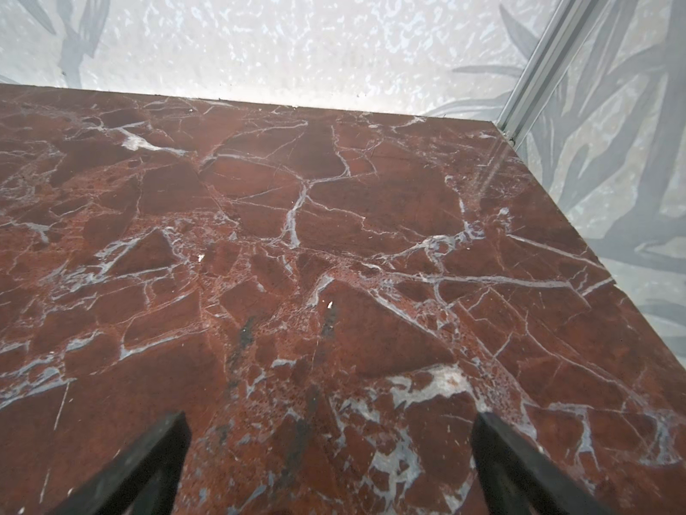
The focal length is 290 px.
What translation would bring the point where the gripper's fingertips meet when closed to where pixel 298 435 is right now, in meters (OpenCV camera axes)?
(-0.017, 0.038, 0.059)

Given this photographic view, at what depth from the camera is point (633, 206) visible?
0.31m

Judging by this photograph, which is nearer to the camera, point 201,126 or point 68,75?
point 201,126

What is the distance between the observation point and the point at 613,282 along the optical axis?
26.0 centimetres

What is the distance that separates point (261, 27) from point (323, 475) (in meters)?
0.42

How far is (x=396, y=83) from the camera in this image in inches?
16.03

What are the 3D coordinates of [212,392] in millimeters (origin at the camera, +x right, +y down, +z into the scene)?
(-74, 71, 158)

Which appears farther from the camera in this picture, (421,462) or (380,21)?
(380,21)

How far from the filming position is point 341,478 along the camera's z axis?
144 mm

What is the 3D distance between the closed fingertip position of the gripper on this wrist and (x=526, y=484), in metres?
0.06

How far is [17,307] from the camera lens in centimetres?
16.8

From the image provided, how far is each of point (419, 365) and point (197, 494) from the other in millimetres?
135

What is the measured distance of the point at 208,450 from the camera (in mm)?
142

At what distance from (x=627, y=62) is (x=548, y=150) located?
0.11 meters

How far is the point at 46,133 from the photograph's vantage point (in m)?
0.27

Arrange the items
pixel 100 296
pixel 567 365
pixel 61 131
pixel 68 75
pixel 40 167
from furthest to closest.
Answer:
pixel 68 75 → pixel 61 131 → pixel 40 167 → pixel 567 365 → pixel 100 296

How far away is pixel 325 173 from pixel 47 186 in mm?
242

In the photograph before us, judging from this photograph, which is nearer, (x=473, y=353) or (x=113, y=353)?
(x=113, y=353)

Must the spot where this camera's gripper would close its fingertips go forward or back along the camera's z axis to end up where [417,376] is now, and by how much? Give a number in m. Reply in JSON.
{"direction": "forward", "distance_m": 0.089}

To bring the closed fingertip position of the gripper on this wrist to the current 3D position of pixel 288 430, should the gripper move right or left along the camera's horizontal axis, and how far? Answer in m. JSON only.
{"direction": "left", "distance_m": 0.023}

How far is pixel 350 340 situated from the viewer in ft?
0.62

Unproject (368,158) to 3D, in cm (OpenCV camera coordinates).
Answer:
(2.7, -10.2, 32.3)

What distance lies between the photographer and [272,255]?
222mm

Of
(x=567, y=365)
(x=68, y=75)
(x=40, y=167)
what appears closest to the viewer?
(x=567, y=365)

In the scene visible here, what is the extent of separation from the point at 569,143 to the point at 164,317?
47.4 cm

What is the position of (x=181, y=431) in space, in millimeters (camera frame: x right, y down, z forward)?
(-51, 51, 87)

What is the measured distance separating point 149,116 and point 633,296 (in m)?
0.54
